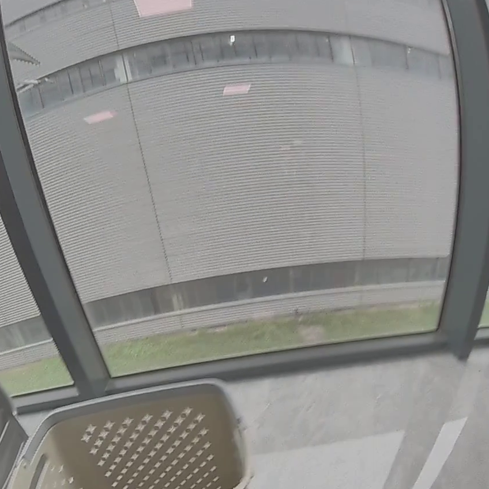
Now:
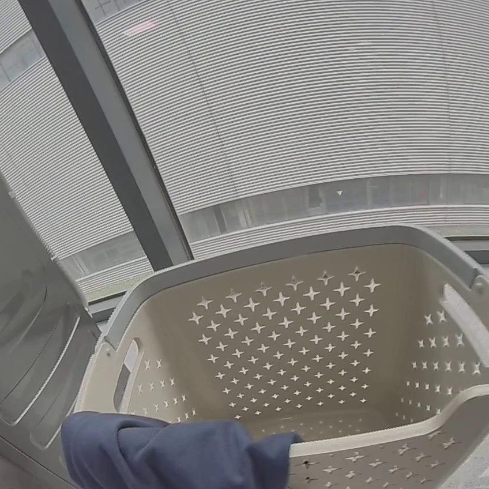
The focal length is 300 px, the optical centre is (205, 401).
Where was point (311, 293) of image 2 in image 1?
[160, 423]
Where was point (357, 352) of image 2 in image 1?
[201, 457]
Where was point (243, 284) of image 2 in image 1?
[114, 418]
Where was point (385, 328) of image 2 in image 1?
[215, 442]
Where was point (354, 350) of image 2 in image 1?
[198, 456]
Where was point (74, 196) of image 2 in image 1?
[11, 308]
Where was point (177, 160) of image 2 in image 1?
[93, 289]
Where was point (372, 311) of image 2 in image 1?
[203, 432]
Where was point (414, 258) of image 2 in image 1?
[221, 403]
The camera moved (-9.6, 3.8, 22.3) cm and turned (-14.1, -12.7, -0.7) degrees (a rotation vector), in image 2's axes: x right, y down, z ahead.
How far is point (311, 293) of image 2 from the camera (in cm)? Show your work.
In image 1: (160, 423)
Lens distortion: too large to triangulate
Estimated depth ≈ 36.7 cm
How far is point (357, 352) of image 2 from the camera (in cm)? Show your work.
In image 1: (201, 457)
Lens distortion: too large to triangulate
Estimated depth ≈ 42.7 cm
